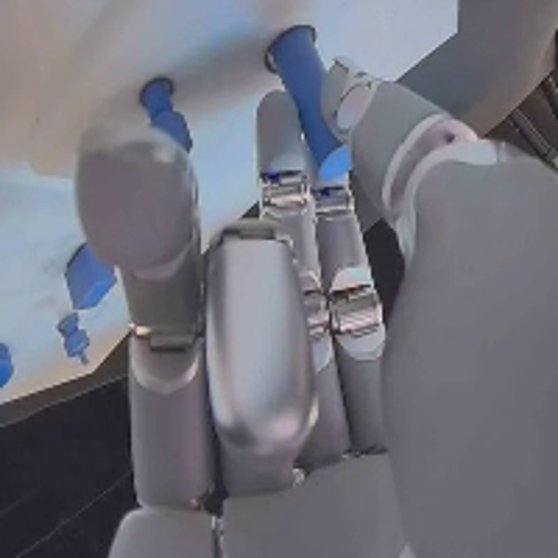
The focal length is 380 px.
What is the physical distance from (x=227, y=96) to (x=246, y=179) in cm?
7.7

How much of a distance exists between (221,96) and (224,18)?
34mm

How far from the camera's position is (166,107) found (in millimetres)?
114

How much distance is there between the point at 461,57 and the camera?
0.236 metres

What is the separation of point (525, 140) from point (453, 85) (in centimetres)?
37.6

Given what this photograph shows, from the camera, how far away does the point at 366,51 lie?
0.170m

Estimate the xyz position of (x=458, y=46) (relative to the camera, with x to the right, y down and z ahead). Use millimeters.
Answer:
(118, -131, 217)

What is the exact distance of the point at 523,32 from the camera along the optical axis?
0.825 ft

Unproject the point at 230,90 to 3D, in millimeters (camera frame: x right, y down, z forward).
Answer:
(-22, -58, 143)

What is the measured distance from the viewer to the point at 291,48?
0.122 m

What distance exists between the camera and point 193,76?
0.410ft

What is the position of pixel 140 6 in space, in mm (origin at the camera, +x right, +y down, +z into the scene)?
(-41, -56, 92)

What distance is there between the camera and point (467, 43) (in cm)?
22.0

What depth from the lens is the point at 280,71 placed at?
4.98 inches

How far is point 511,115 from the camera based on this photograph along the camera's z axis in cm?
52.3

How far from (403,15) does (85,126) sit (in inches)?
5.66

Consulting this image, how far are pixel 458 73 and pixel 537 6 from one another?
0.084 meters

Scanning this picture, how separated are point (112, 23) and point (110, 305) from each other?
0.198m
